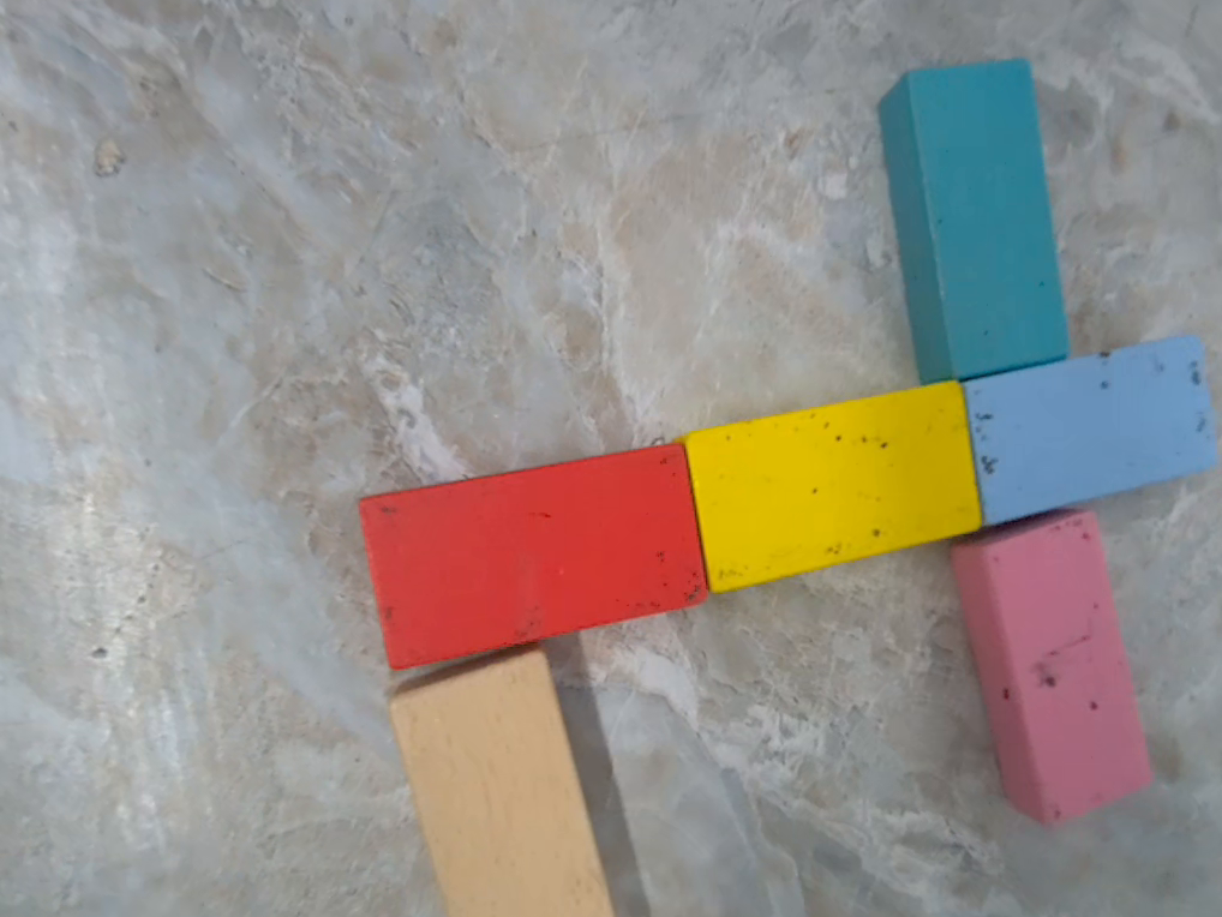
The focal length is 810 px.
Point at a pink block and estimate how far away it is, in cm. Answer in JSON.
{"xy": [1032, 574], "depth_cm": 17.4}
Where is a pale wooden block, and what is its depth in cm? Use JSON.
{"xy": [480, 724], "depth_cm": 15.1}
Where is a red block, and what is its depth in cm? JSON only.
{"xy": [535, 553], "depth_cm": 15.1}
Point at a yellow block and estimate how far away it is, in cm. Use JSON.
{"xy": [832, 484], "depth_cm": 16.3}
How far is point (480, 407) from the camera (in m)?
0.161
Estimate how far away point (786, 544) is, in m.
0.161
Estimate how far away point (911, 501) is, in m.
0.167
